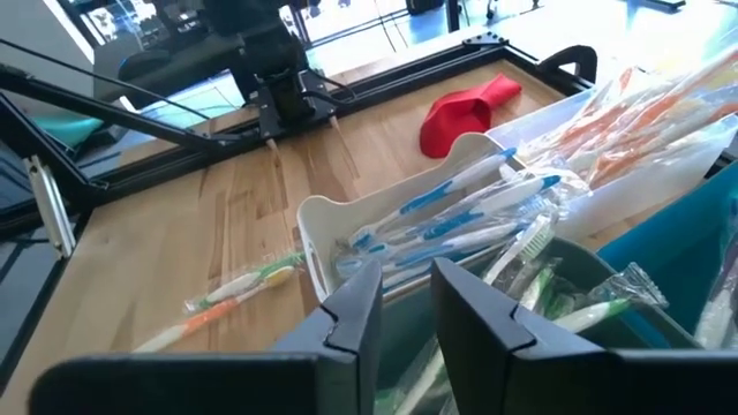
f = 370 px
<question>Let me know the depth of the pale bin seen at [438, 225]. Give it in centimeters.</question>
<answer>31.8</answer>
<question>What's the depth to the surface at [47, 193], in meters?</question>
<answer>0.519</answer>
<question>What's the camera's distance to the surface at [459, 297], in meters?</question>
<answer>0.079</answer>
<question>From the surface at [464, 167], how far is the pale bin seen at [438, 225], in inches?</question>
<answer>2.9</answer>
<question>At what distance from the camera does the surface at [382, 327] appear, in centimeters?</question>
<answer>25.5</answer>
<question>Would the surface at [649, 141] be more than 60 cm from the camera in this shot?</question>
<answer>No</answer>
